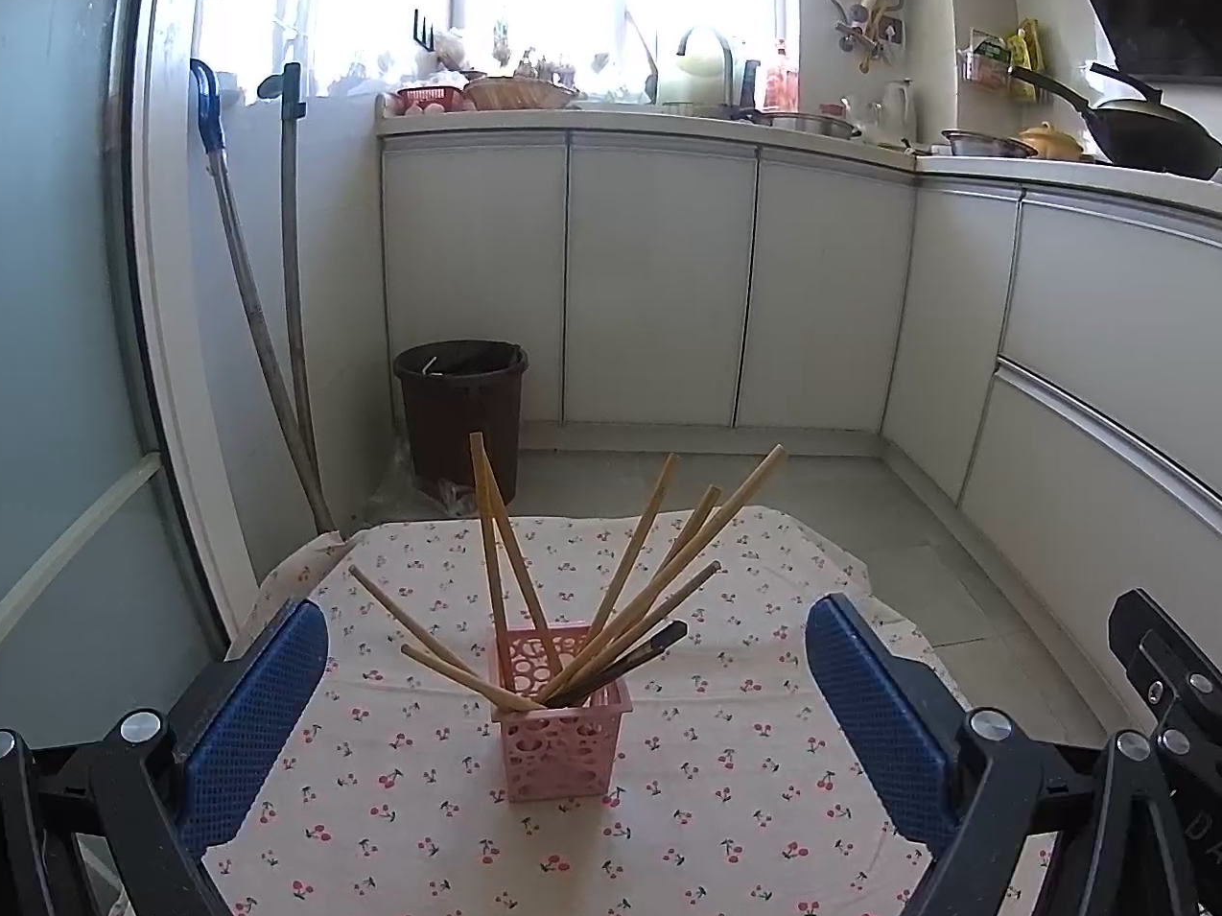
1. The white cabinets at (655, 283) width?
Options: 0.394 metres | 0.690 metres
0.394 metres
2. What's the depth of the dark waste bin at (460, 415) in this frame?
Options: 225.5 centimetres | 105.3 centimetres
105.3 centimetres
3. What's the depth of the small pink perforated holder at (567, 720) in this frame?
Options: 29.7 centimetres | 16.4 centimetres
29.7 centimetres
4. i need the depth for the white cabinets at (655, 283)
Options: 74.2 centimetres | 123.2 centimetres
123.2 centimetres
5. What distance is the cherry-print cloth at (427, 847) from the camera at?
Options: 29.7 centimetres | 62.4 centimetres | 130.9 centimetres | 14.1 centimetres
29.7 centimetres
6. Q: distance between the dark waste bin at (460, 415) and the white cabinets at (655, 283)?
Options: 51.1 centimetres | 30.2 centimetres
51.1 centimetres
